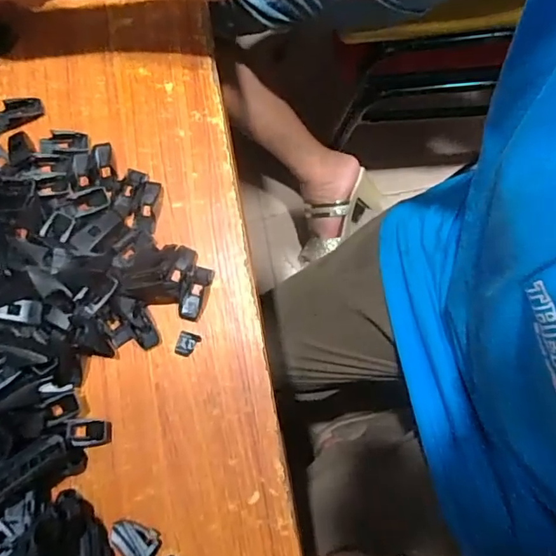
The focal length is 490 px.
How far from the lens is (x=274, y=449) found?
1.204ft

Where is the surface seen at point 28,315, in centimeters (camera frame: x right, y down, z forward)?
(-18.2, 2.7, 36.9)

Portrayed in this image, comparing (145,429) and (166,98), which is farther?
(166,98)

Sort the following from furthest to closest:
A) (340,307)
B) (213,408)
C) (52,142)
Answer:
(340,307) → (52,142) → (213,408)

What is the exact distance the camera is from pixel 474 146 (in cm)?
101.2

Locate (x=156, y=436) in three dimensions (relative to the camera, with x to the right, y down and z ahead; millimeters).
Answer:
(-90, 118, 375)

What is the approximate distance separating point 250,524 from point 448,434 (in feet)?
0.680

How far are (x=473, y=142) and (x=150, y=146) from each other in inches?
31.86

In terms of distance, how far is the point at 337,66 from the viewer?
1.086m

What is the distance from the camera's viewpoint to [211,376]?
377 mm

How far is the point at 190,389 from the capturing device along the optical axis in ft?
1.239

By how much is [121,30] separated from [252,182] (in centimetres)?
59.6

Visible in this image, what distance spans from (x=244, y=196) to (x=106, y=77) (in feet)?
1.941

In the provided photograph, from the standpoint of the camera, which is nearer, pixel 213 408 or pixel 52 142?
pixel 213 408

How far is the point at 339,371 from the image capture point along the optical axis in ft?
1.890

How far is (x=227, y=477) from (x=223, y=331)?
0.106m

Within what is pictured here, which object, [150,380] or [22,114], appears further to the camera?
[22,114]

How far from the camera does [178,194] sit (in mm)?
405

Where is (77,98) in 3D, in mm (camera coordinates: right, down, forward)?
(-174, -156, 428)

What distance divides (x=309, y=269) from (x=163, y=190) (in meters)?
0.220

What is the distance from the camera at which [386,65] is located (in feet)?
2.218

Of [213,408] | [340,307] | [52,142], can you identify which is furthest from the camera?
[340,307]

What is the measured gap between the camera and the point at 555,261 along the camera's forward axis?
248mm
